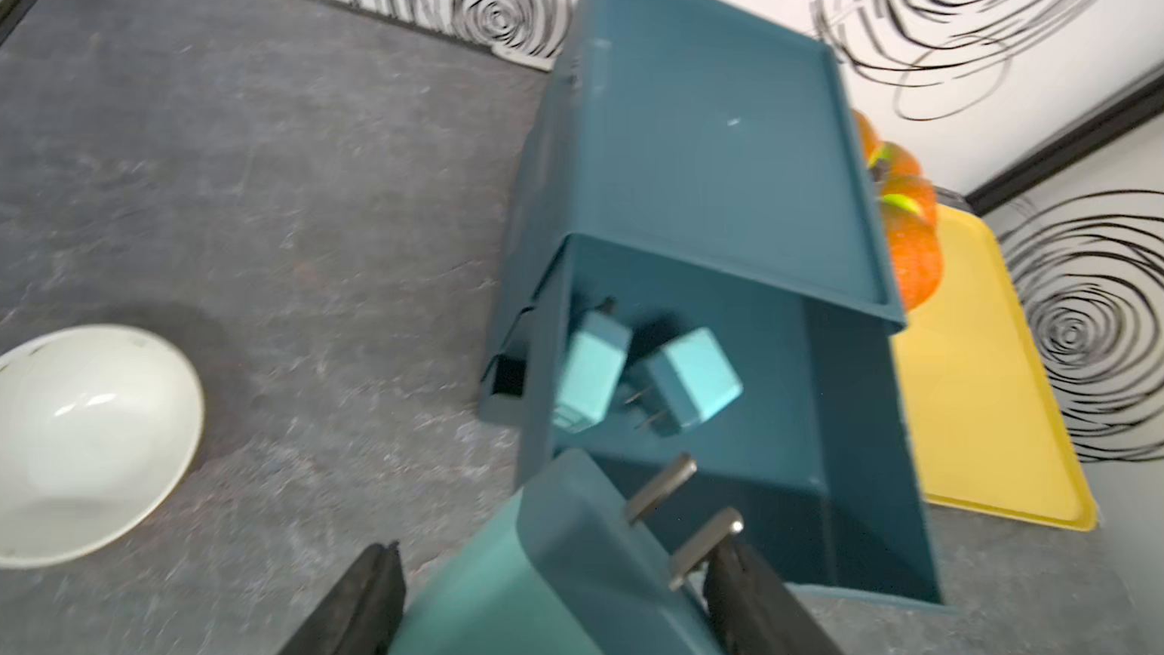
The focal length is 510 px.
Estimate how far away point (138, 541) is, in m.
0.304
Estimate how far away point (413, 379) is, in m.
0.394
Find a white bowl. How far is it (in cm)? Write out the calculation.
Location: (62, 444)
Edges: (9, 351), (109, 542)
Size in pixels = sqrt((109 - 9)^2 + (542 - 351)^2) = 216 px
Real size: about 11.5 cm
Depth = focal length * real size / size in pixels = 510 * 11.5 / 216 = 27.2 cm
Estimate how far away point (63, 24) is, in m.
0.433
